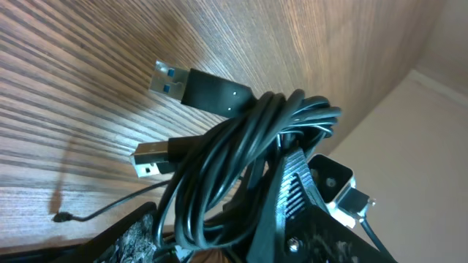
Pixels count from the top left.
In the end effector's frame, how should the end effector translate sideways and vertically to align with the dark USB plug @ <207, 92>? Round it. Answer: It's 1 cm to the left and 4 cm up.
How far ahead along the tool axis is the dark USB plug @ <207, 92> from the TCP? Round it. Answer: Around 3 cm to go.
